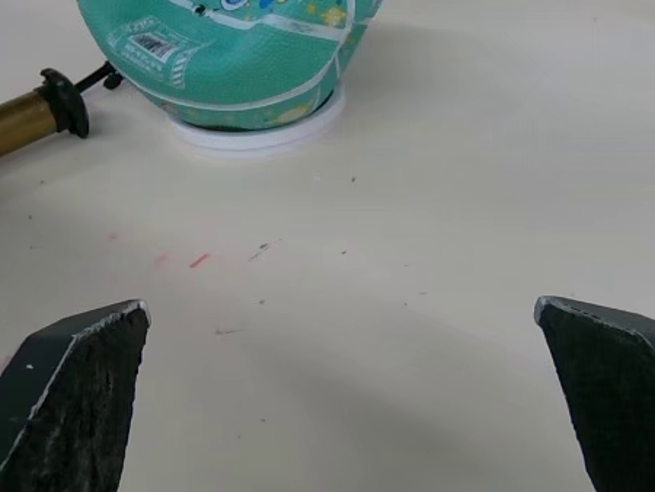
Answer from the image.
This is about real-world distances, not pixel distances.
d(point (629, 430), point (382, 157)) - 244mm
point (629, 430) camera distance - 77mm
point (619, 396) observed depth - 80mm
